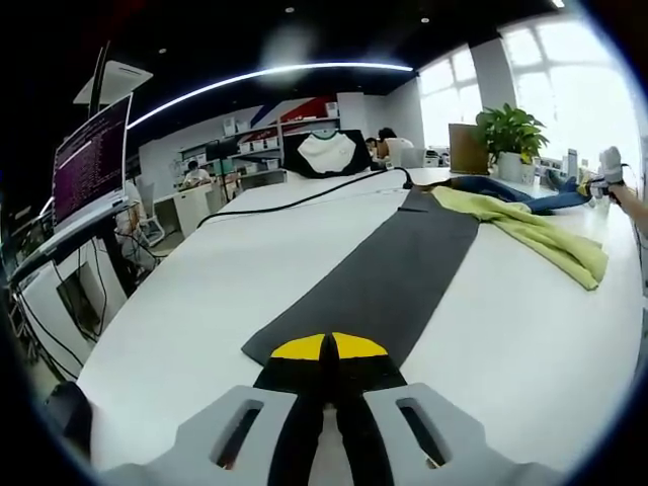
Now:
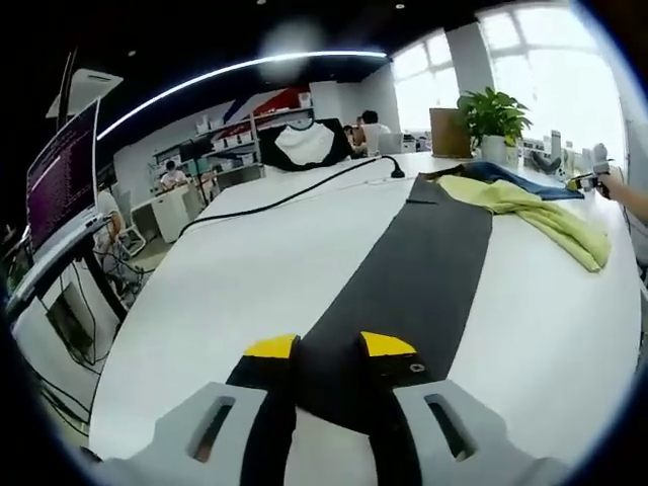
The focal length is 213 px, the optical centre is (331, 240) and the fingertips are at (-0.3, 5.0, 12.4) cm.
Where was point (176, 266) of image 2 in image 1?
[188, 254]
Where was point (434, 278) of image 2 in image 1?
[407, 279]
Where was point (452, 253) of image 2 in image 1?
[429, 258]
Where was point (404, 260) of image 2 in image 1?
[384, 260]
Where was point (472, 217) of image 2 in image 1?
[458, 224]
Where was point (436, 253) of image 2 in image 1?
[414, 257]
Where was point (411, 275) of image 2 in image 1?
[386, 274]
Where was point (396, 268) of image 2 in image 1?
[372, 269]
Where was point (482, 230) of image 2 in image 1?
[466, 236]
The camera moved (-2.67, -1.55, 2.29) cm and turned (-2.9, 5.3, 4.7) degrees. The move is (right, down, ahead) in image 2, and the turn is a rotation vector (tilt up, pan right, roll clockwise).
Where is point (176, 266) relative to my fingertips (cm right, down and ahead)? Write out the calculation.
Match in image 1: (188, 254)
Lens distortion: too large to triangulate
Estimated depth ~ 24.9 cm
Right of the camera ~ -22.6 cm
Down from the camera ~ 3.9 cm
From the fingertips = (right, down, depth) - fingertips = (-22.6, 3.9, 24.9) - (-0.3, 5.0, 12.4) = (-22.3, -1.1, 12.5) cm
Is that point where the fingertips would close? no
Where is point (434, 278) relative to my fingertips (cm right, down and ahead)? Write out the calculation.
Match in image 1: (407, 279)
Lens distortion: too large to triangulate
Estimated depth ~ 15.0 cm
Right of the camera ~ 8.0 cm
Down from the camera ~ 3.0 cm
From the fingertips = (right, down, depth) - fingertips = (8.0, 3.0, 15.0) - (-0.3, 5.0, 12.4) = (8.3, -2.0, 2.6) cm
Is that point where the fingertips would close? no
